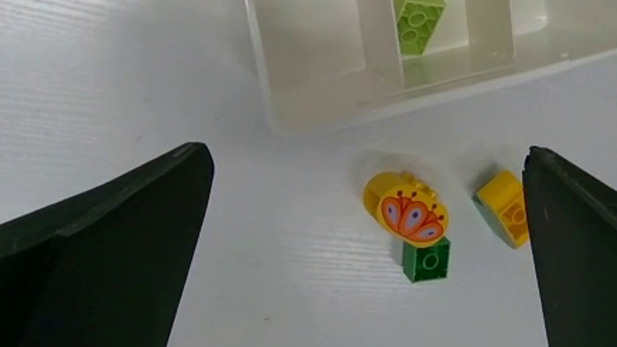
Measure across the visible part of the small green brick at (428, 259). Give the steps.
Real size ~ 3.6 cm
Endpoints: (402, 263), (447, 257)
Size in pixels = sqrt((447 - 402)**2 + (263 - 257)**2) = 45 px
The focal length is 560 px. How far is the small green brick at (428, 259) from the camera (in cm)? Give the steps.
Distance = focal length * real size / size in pixels = 560 * 3.6 / 45 = 44.8 cm
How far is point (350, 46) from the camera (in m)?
0.402
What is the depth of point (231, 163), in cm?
38.8
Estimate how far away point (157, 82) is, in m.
0.362
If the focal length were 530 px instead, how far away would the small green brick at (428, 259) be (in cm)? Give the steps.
Distance = focal length * real size / size in pixels = 530 * 3.6 / 45 = 42.4 cm
